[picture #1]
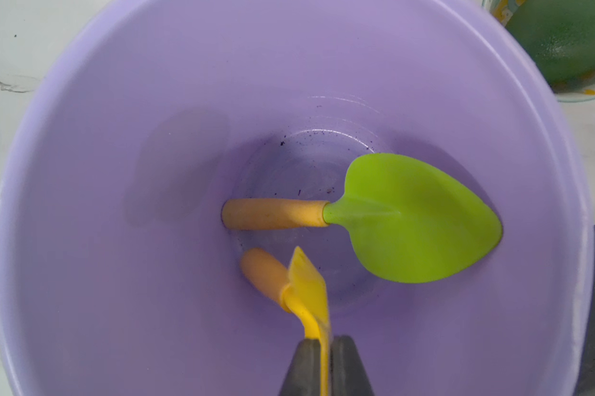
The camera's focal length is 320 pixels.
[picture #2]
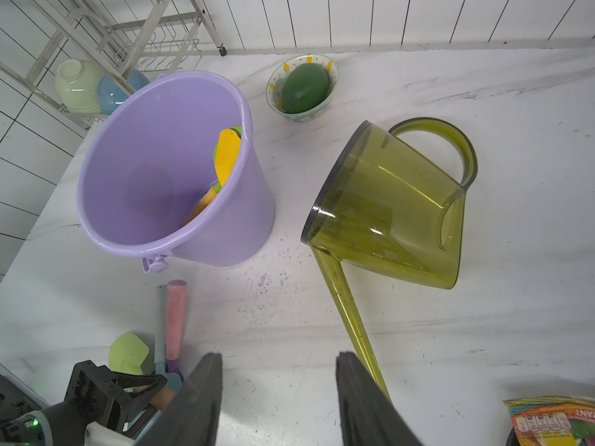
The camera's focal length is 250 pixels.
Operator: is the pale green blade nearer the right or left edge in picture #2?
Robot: Left
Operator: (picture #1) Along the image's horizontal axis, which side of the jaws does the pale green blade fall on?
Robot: Right
